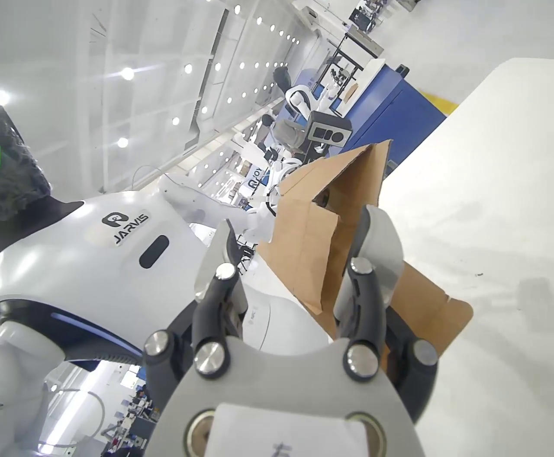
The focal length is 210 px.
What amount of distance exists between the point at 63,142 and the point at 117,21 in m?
1.826

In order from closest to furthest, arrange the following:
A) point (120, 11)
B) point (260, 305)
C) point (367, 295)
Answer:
point (367, 295), point (260, 305), point (120, 11)

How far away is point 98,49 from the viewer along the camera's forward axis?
2.453 m

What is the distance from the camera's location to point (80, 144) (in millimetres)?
2904

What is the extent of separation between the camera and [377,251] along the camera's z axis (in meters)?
0.088

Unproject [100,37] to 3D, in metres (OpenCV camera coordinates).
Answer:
(-2.416, -2.331, 2.378)

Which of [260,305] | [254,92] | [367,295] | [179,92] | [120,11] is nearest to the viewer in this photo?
[367,295]

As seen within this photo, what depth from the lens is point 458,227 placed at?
0.403 metres

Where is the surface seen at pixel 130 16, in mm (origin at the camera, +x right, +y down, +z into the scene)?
(-2147, -2773, 2560)

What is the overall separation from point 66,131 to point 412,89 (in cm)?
407.7

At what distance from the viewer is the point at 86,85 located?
2.562m

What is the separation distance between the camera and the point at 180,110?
4569 mm

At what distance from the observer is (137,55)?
2.985 m

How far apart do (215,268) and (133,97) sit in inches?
181.74

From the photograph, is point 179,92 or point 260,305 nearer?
point 260,305

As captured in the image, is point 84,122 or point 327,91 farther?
point 84,122

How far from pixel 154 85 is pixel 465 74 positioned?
456.1 centimetres

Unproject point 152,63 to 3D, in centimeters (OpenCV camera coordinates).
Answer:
(-223.8, -258.1, 330.4)

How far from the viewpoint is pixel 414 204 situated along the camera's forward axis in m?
0.545

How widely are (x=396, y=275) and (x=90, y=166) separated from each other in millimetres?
4676

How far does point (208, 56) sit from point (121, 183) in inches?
131.56

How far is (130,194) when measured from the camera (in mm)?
379

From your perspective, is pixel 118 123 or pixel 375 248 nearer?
pixel 375 248
